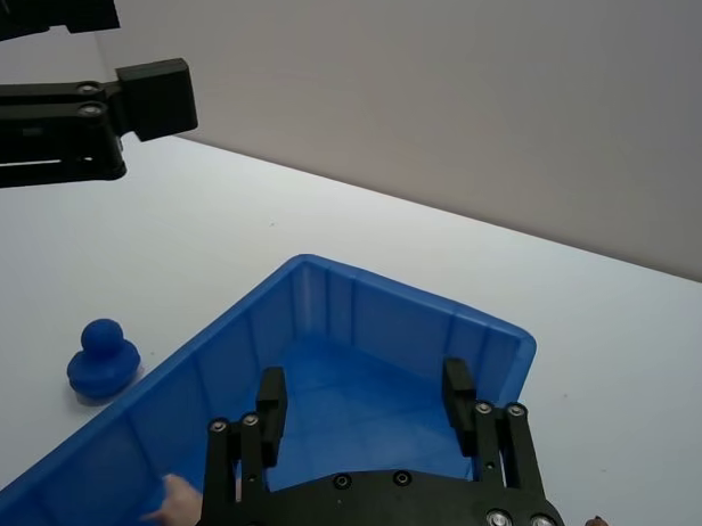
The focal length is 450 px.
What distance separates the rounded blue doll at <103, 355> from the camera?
31.0 centimeters.
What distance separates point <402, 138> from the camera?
53.3 centimeters.
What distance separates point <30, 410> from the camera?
31.4 centimeters.
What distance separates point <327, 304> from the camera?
34.3 centimeters.
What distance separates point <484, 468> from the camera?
12.8 centimeters.
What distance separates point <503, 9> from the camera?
41.7 centimeters.
